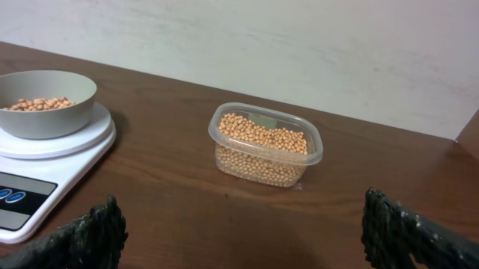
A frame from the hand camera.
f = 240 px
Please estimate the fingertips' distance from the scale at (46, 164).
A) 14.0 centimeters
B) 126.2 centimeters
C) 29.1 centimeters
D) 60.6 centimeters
C) 29.1 centimeters
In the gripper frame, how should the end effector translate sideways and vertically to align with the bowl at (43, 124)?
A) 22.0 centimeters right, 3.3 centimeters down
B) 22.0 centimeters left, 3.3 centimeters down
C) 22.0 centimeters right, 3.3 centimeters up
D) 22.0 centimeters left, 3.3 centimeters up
B) 22.0 centimeters left, 3.3 centimeters down
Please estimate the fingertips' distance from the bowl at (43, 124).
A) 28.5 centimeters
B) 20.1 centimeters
A) 28.5 centimeters
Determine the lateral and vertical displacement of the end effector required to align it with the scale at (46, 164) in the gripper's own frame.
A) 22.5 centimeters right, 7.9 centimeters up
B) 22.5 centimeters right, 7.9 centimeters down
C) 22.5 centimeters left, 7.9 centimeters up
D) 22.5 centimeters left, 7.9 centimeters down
D) 22.5 centimeters left, 7.9 centimeters down
